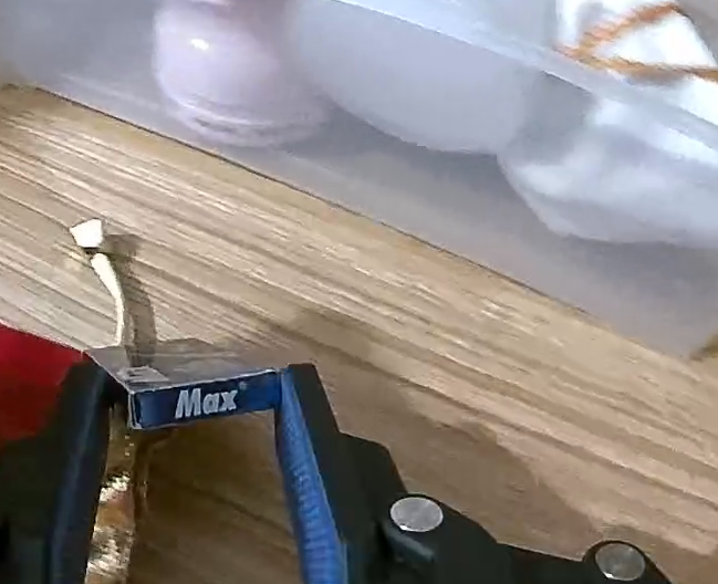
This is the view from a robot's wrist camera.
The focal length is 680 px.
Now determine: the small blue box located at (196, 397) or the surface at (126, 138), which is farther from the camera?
The surface at (126, 138) is more distant.
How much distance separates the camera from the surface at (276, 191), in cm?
Around 19.7 cm.
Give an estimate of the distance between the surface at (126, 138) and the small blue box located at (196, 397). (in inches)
That's roughly 4.7 in.
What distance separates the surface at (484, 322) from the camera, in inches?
About 7.1 in.
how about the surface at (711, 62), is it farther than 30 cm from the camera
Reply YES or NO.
NO.
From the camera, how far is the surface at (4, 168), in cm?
19.0 cm, roughly.
